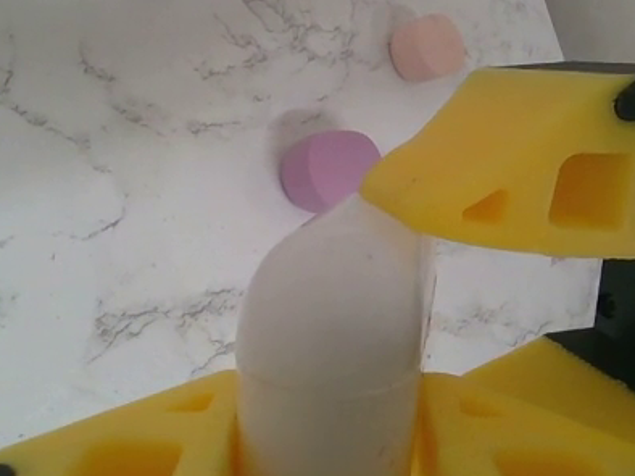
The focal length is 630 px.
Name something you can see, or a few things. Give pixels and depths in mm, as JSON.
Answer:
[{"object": "white pebble-shaped charging case", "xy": [323, 310], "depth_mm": 65}]

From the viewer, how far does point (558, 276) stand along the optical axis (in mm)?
540

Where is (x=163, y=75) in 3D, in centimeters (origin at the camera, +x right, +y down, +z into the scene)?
(-6.8, -7.2, 27.5)

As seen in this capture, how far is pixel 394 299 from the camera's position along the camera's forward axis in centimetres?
6.9

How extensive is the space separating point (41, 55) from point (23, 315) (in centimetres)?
9.7

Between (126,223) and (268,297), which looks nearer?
(268,297)

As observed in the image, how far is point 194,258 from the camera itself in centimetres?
27.4

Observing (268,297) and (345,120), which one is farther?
(345,120)

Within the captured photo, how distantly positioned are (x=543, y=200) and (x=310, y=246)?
0.119ft

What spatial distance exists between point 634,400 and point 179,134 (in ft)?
0.70

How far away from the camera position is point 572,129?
0.08m

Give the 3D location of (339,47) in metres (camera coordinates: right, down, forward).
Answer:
(0.013, -0.112, 0.367)

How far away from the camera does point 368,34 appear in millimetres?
391

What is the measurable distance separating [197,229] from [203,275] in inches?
0.79

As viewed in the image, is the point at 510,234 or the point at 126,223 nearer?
the point at 510,234

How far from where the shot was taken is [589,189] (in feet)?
0.30

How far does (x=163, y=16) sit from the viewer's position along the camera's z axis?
27.9 centimetres

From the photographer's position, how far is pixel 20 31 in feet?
0.76
